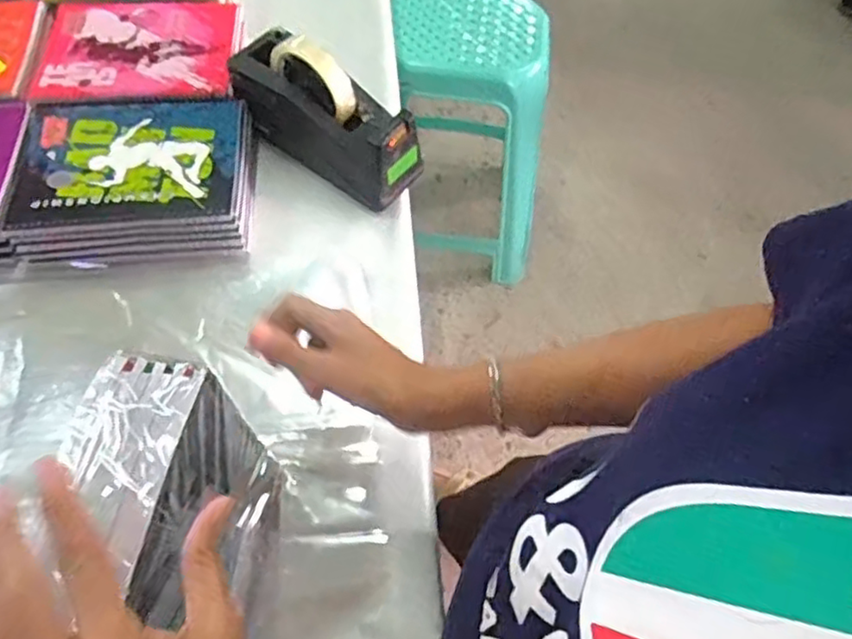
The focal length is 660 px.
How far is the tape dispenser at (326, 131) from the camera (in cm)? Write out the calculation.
Edges: (234, 54), (411, 185)
Actual span ≈ 22.2 cm
Apparent span = sqrt((411 - 234)^2 + (185 - 54)^2) = 220 px
Depth = focal length * actual span / apparent span = 660 * 22.2 / 220 = 66.6 cm
